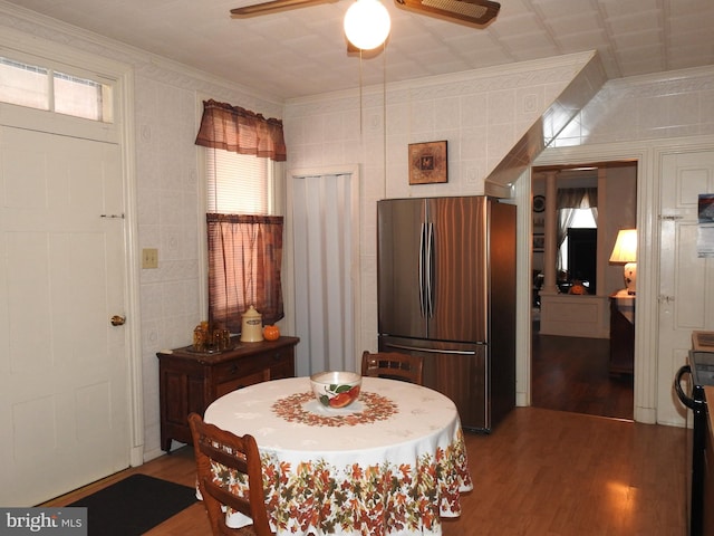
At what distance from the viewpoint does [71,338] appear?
3268mm

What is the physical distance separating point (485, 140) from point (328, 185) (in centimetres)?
136

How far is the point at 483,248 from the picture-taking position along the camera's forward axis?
13.0ft

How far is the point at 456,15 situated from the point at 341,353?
3.25 meters

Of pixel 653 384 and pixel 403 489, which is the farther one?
pixel 653 384

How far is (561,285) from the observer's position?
927cm

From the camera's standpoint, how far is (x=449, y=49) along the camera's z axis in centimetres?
371

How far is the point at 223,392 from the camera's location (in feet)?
12.0

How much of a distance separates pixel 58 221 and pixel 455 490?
2.49 meters

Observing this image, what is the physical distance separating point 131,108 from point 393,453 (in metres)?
2.74

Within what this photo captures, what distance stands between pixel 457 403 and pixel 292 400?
1956mm

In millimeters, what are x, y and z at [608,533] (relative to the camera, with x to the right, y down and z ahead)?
(1214, 1278, 2785)

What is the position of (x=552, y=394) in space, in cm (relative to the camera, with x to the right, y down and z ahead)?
(179, 116, 527)

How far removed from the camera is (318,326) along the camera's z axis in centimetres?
496

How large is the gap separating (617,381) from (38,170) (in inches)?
209

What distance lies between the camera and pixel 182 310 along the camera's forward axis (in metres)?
3.96

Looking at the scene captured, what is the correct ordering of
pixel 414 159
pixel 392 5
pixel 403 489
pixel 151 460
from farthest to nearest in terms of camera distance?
1. pixel 414 159
2. pixel 151 460
3. pixel 392 5
4. pixel 403 489

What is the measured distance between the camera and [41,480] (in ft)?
10.2

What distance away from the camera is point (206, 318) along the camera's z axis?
4.16 meters

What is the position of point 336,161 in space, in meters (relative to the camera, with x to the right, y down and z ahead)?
(-0.17, -0.89, 4.80)

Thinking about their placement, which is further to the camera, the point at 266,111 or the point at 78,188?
the point at 266,111

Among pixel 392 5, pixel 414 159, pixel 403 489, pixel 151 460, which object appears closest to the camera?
pixel 403 489
